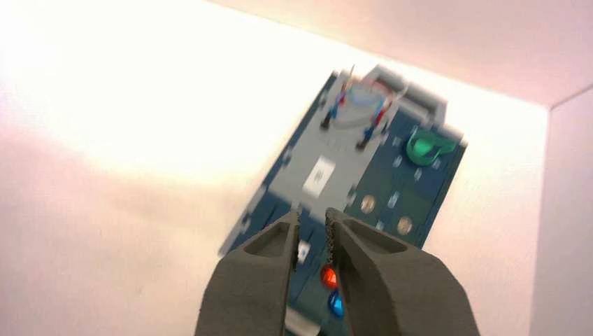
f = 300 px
**Camera-to-point at (554, 66) range? Round it.**
48 centimetres.

**Compute the depth of the point at (160, 296) in camera coordinates. Round it.**
42 centimetres.

**What distance is the point at (198, 121) from the camera at? Round it.**
50 centimetres.

**Distance from camera to the point at (55, 157): does it exceed 100 centimetres? True or false?**
False.

**Estimate depth: the point at (87, 252). Round it.**
43 centimetres.

**What's the depth to the point at (212, 218)? Round it.**
46 centimetres.

**For this image, determine the depth of the point at (169, 197). Round it.**
46 centimetres.

**Can you estimate how far the point at (87, 252) is from the point at (198, 121)? Round it.**
26 centimetres.

